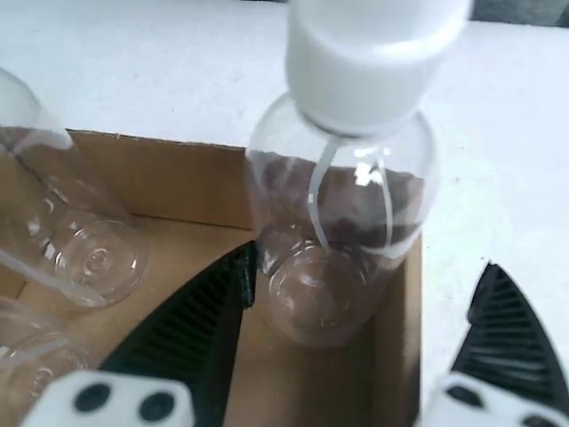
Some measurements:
Along the camera's viewing axis, the cardboard box at 178,188 is 7 inches out.
Of point 365,344 and point 508,188, the more distant from the viewpoint is point 508,188.
Looking through the camera, point 448,259 is about 7 inches away.
The range from the camera to point 514,236 is 7 inches.
As the crow flies, point 508,188 to the cardboard box at 178,188 is 6 inches.
